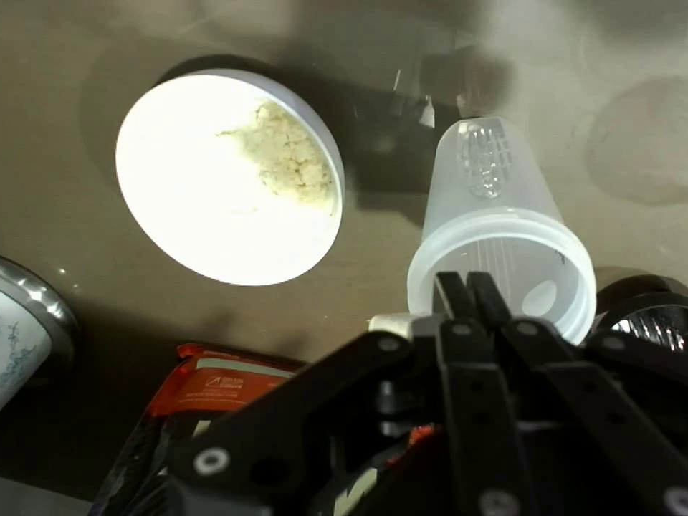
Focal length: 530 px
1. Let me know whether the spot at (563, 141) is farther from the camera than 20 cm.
Yes
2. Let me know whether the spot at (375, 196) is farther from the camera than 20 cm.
Yes
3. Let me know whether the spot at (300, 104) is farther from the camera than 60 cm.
No
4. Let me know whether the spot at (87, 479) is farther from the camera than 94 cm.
No
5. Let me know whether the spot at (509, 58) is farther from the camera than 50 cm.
No
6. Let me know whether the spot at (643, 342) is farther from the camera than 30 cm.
No
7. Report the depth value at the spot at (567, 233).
23.8 cm
